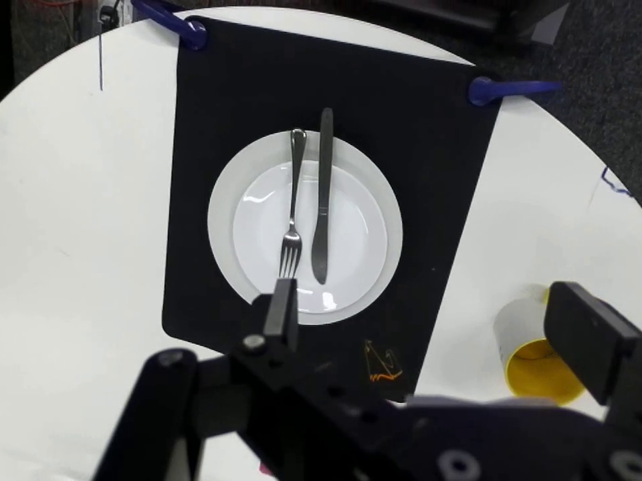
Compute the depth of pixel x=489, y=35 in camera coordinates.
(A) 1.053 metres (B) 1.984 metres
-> (A) 1.053 metres
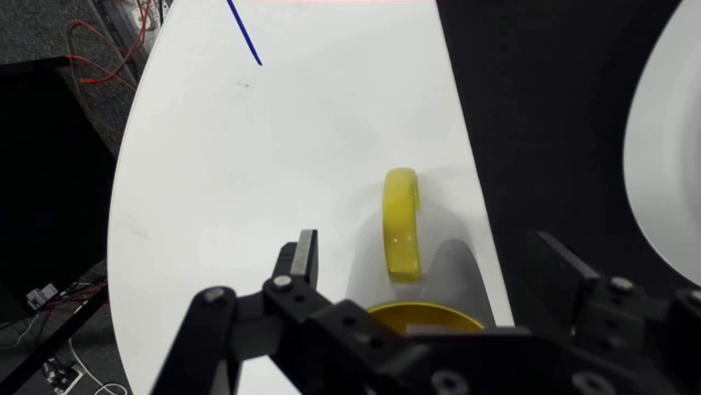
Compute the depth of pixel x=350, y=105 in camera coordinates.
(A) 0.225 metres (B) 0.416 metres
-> (A) 0.225 metres
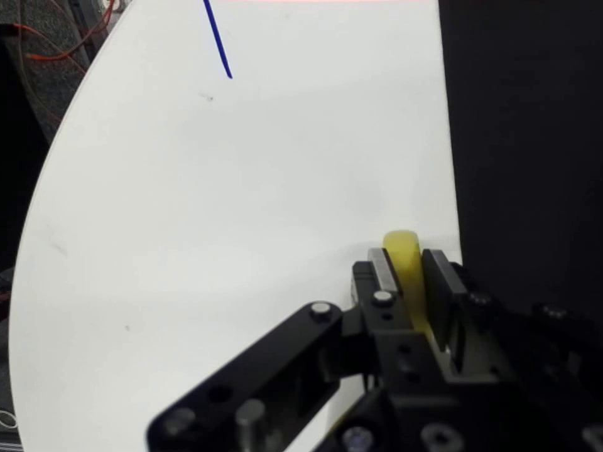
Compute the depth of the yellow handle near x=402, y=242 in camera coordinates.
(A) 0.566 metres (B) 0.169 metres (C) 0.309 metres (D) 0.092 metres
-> (B) 0.169 metres
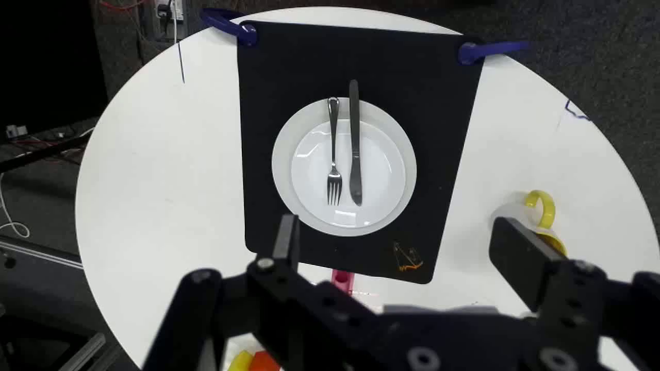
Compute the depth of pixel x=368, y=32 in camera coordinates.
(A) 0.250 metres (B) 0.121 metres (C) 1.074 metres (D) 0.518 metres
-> (D) 0.518 metres
